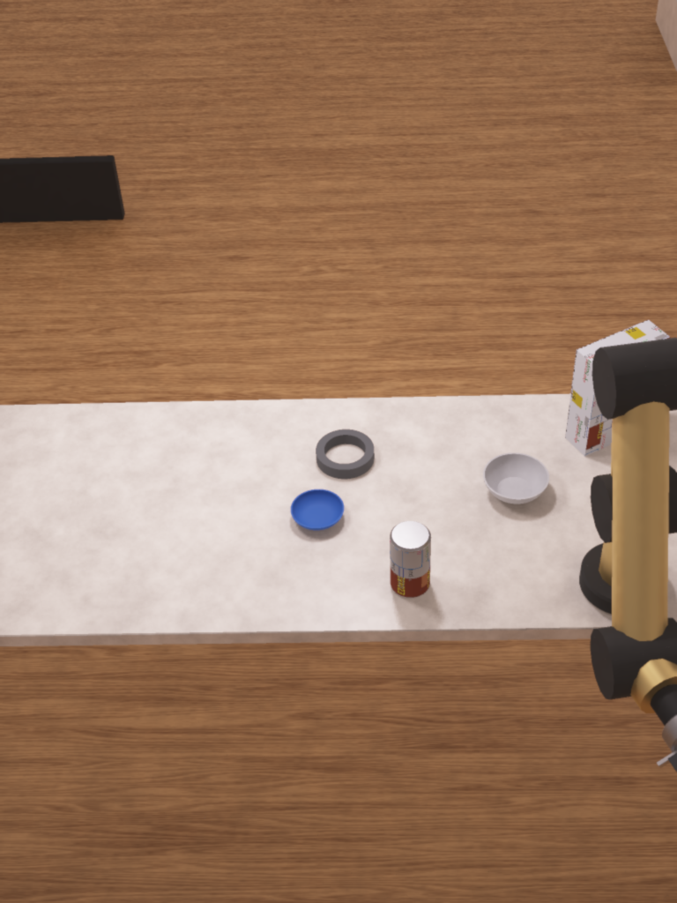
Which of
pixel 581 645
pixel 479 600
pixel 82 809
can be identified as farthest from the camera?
pixel 581 645

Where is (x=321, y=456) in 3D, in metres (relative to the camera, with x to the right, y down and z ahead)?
(-0.031, 0.009, 2.160)

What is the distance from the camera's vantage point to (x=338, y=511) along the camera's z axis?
2.079 m

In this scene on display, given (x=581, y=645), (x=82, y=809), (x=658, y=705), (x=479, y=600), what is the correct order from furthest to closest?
(x=581, y=645) → (x=82, y=809) → (x=479, y=600) → (x=658, y=705)

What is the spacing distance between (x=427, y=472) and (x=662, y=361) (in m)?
0.584

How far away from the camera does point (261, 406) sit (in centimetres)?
229.9

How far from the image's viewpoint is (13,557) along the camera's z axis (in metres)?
2.043

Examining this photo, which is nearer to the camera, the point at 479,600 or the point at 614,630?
the point at 614,630

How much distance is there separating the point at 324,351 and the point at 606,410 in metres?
1.741

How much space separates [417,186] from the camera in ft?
13.161

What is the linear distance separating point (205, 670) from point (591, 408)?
1064mm

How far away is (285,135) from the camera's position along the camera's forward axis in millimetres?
4292

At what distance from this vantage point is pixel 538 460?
2.111 m

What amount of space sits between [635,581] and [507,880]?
83.4cm

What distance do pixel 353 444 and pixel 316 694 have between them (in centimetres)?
64.4

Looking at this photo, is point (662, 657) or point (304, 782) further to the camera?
point (304, 782)

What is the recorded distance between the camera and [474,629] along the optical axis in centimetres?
189.7

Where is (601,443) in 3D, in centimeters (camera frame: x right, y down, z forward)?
(48.0, -1.5, 216.8)

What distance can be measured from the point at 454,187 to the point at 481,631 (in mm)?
2412

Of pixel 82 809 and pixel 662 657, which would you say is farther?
pixel 82 809

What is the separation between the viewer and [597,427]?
6.985 feet

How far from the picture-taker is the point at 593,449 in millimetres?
2167

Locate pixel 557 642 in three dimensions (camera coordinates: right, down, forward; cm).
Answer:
(48.6, 42.4, 263.5)
